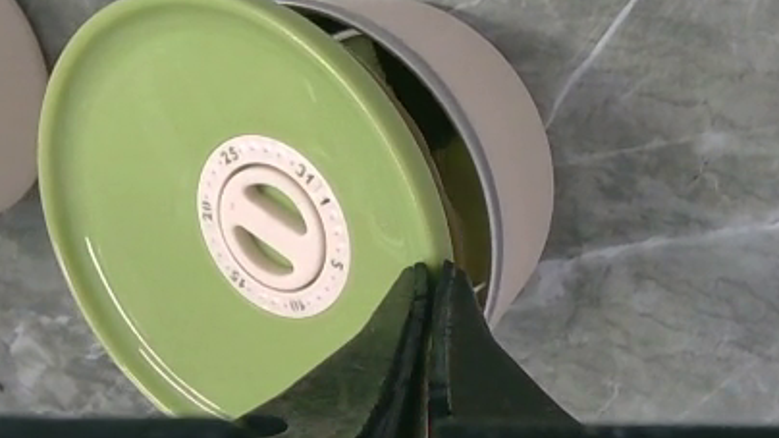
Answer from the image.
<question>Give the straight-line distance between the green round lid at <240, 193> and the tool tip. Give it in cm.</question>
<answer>about 5.0 centimetres</answer>
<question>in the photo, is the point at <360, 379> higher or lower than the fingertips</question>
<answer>lower</answer>
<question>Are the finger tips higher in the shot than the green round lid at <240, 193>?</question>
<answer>no</answer>
